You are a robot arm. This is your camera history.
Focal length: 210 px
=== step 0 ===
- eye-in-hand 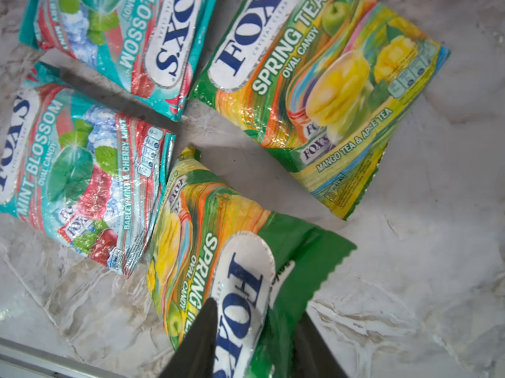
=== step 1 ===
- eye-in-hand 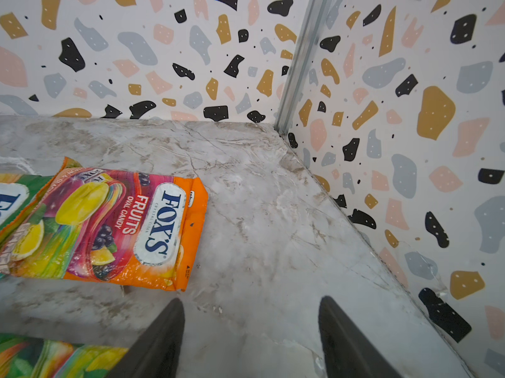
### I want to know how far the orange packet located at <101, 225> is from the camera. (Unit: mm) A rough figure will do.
191 millimeters

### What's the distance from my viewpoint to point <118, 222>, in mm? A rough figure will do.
201 millimeters

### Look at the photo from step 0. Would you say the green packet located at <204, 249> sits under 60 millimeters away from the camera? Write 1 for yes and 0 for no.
0

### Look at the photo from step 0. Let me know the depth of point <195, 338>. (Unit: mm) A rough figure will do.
69 millimeters

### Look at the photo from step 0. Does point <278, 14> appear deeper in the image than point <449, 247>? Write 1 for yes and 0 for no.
0

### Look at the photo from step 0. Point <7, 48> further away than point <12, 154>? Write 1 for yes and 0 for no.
1

